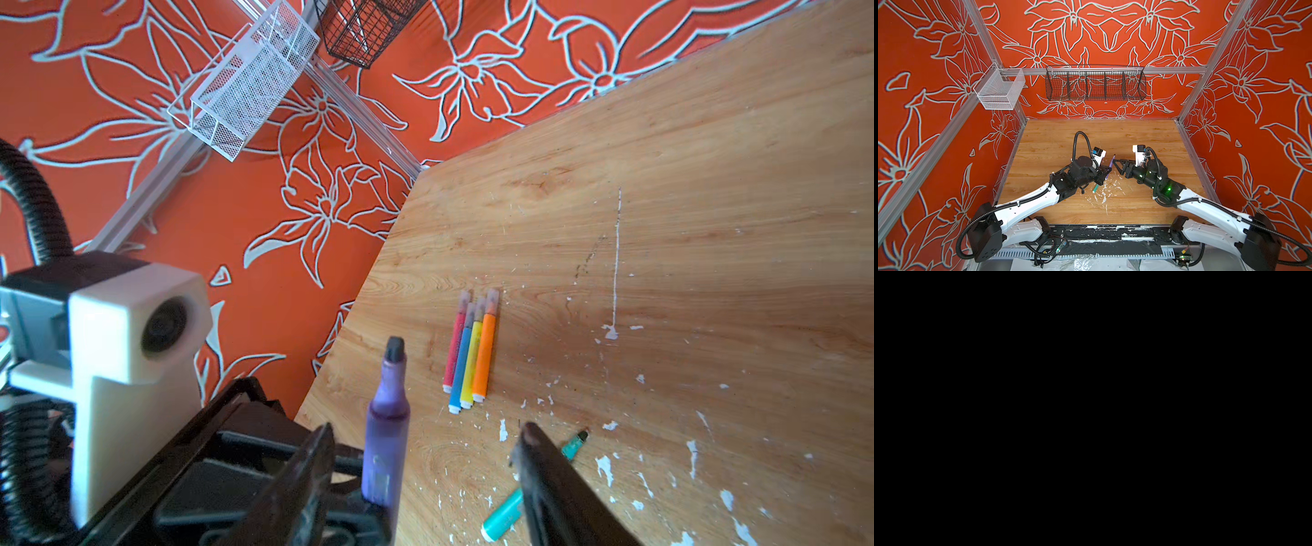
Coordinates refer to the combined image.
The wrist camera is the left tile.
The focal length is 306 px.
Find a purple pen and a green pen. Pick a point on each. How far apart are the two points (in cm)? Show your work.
Purple pen: pixel (385, 426), depth ≈ 10.1 cm
Green pen: pixel (503, 512), depth ≈ 26.4 cm
Offset across the image ≈ 17.1 cm
Depth offset = 26.4 - 10.1 = 16.3 cm
Total distance = √(offset across the image² + depth offset²) = √(17.1² + 16.3²) = 23.6 cm
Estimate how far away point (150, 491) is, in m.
0.116
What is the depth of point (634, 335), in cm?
27.4
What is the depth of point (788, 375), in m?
0.199
